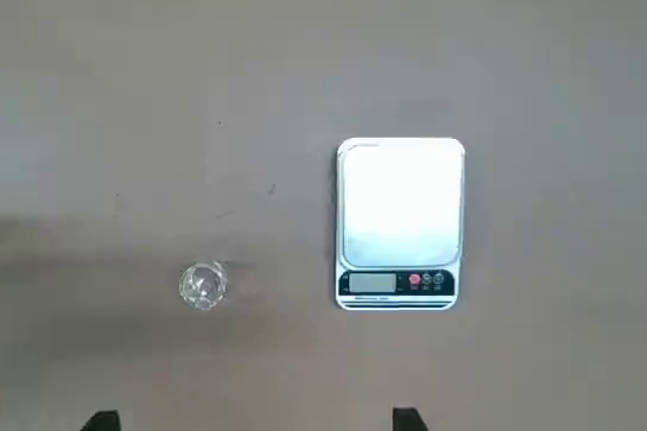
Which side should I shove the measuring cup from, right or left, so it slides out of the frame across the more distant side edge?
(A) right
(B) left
B
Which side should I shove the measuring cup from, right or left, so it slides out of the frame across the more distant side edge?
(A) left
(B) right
A
